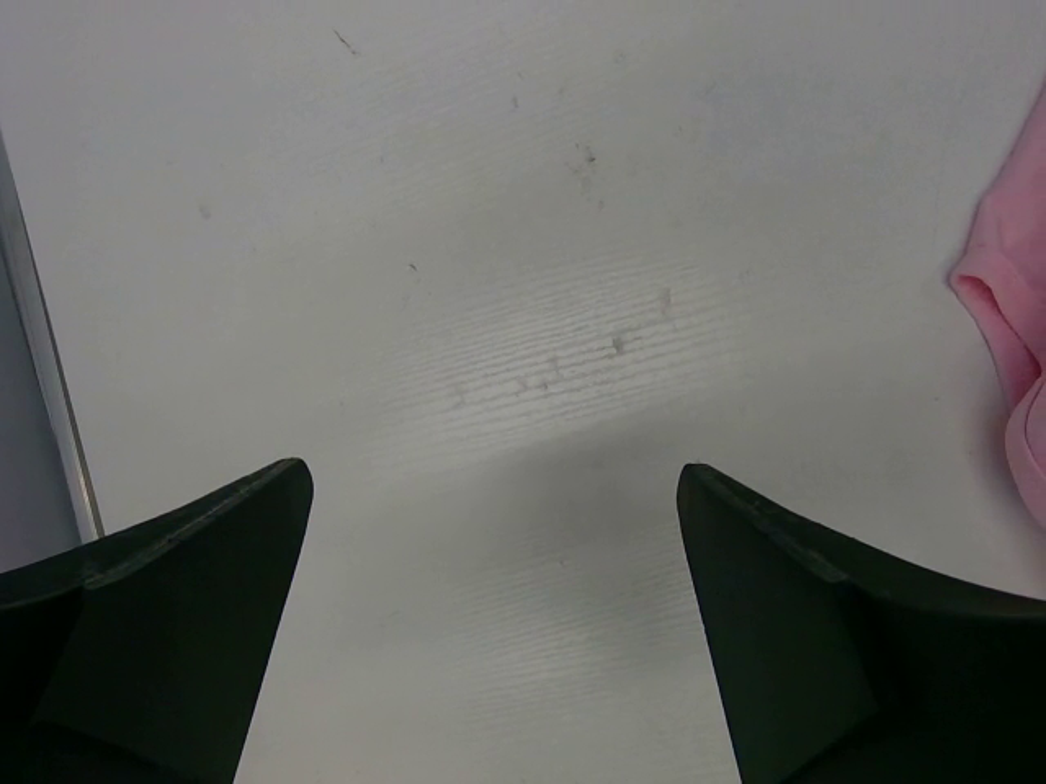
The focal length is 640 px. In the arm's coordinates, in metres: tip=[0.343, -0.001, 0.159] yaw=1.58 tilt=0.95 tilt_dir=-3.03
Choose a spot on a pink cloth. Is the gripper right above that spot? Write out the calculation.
Pink cloth: pixel (1001, 273)
Spot straight below the gripper: (546, 459)
Gap right in the image ~ 0.189 m
Gap up in the image ~ 0.079 m
Image right, in the arm's axes = (cos(yaw), sin(yaw)) = (cos(1.58), sin(1.58)) = (-0.009, 1.000)
Image up, in the arm's axes = (-sin(yaw), cos(yaw)) = (-1.000, -0.009)
Move = gap right * image right + gap up * image up = 0.189 * (-0.009, 1.000) + 0.079 * (-1.000, -0.009) = (-0.081, 0.188) m
Target = tip + move = (0.343, -0.001) + (-0.081, 0.188) = (0.262, 0.187) m
Length of the move = sqrt((-0.081)**2 + 0.188**2) = 0.205 m
Lined up (within 0.02 m)? 0.205 >= 0.02, so no
